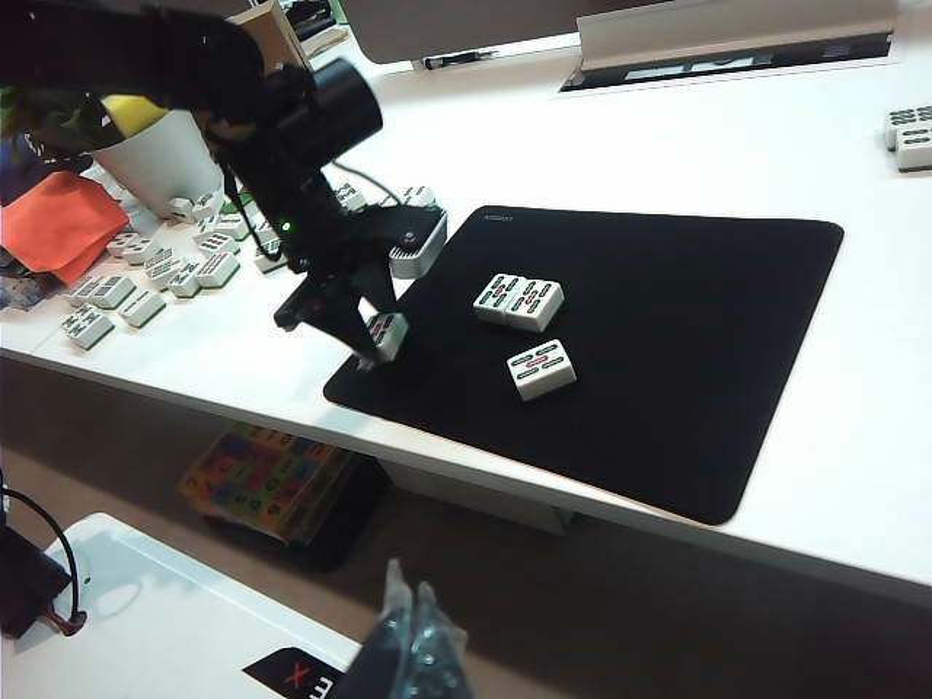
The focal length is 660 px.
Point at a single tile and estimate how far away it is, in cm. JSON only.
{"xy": [540, 369], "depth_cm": 49.4}
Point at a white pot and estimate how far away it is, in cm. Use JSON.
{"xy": [160, 158], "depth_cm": 98.1}
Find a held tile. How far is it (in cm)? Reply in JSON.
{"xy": [385, 334], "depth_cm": 57.3}
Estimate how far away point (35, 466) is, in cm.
200.7
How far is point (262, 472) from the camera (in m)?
1.373
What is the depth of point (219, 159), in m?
0.481
